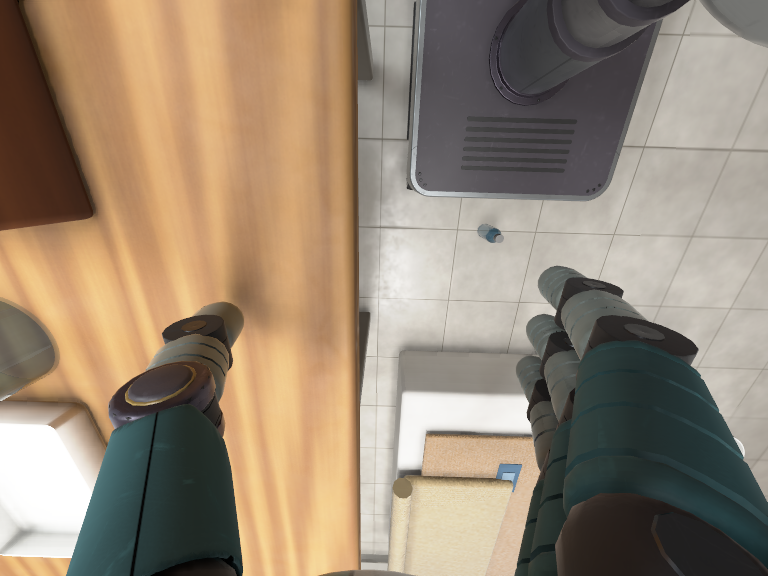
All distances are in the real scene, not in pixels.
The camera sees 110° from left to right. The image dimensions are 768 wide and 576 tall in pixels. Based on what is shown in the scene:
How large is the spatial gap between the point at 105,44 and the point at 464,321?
119.0 cm

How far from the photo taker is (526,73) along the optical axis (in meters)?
0.554

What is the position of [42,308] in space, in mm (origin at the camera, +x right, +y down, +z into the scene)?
(-294, 18, 233)

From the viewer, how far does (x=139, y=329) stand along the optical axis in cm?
24.0

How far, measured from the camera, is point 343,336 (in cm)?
24.0

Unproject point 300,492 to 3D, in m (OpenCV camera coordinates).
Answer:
(-0.099, 0.242, 0.321)

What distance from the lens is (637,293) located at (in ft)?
3.715

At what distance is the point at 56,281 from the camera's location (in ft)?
0.734

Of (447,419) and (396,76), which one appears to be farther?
(447,419)

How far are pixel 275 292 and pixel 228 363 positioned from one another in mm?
77

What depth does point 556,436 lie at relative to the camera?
0.111 metres

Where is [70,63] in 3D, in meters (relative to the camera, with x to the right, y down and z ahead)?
(-0.195, -0.140, 0.169)

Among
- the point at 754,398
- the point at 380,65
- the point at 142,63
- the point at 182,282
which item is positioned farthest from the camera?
the point at 754,398

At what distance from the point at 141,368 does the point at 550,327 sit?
351 mm

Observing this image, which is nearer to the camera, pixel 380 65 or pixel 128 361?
pixel 128 361

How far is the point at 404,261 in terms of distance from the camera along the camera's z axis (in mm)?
1094

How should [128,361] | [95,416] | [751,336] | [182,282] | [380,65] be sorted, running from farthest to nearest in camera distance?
[751,336] → [380,65] → [95,416] → [128,361] → [182,282]

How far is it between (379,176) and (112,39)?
2.834 ft

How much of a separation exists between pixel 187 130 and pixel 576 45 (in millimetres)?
574

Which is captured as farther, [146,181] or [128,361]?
[128,361]

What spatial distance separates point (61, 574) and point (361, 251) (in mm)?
967

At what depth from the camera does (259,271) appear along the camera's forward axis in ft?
0.715

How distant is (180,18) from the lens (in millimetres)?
160
